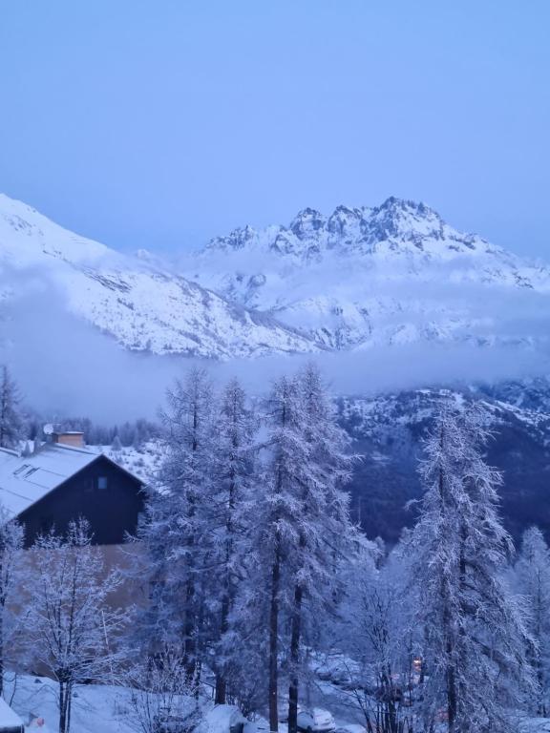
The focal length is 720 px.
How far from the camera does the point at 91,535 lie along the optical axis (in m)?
36.2

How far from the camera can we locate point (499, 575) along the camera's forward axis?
904 inches

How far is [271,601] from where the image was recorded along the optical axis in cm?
2520

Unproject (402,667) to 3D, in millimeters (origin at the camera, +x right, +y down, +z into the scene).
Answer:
(4955, 11710, 28125)

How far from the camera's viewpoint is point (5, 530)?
27.3 meters

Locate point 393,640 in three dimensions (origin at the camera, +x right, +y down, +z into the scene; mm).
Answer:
(4513, 10422, 27469)

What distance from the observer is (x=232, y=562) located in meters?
26.1

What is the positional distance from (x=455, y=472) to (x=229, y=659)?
10567 mm

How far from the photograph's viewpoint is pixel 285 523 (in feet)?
79.4

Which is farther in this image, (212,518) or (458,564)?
(212,518)

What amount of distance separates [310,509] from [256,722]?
9.09m

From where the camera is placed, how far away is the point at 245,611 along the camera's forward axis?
24.6m

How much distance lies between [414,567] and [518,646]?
3907 mm

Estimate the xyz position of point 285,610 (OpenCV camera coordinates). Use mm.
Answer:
(388, 8614, 25547)

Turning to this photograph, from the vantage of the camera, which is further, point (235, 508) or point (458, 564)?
point (235, 508)

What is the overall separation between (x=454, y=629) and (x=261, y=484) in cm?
789

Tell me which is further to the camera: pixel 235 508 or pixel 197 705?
pixel 235 508

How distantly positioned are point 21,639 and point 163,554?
6.16 metres

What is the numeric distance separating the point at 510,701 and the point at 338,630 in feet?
24.0

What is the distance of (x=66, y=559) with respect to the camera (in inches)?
1031

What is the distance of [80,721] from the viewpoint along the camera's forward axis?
85.3ft
